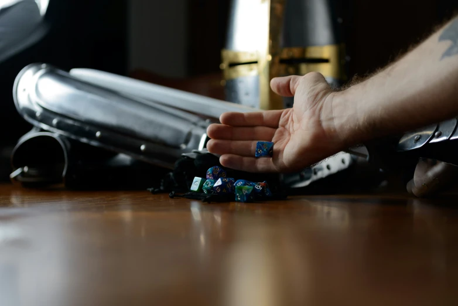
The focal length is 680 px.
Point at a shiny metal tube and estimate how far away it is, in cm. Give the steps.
Location: (106, 116)
Opposite edges: (14, 88), (202, 146)
Size in pixels = √((202 - 14)² + (146 - 88)²) = 197 px
Real size ≈ 34.2 cm
Distance from the camera = focal length × real size / size in pixels = 680 × 34.2 / 197 = 118.1 cm
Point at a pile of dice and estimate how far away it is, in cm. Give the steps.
Location: (230, 186)
Opposite edges: (194, 179), (271, 193)
Size in pixels = √((271 - 194)² + (193 - 179)²) = 78 px
Real size ≈ 11.1 cm
Distance from the camera = focal length × real size / size in pixels = 680 × 11.1 / 78 = 96.8 cm
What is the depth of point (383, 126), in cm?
83.8
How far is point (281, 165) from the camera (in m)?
0.99
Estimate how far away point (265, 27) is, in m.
1.53
